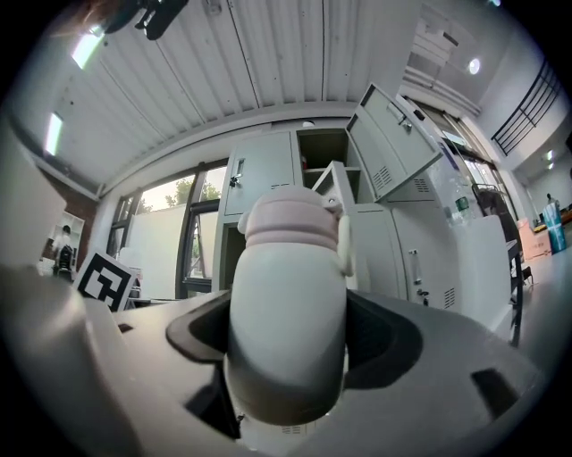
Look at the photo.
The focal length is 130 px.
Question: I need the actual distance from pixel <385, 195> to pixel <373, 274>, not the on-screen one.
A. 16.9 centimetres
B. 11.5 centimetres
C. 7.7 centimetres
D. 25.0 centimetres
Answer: D. 25.0 centimetres

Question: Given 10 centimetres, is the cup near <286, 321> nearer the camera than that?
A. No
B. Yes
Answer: B. Yes

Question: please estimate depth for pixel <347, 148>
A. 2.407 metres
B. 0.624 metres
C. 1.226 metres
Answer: B. 0.624 metres

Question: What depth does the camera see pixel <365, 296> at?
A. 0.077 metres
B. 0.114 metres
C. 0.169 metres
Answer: A. 0.077 metres

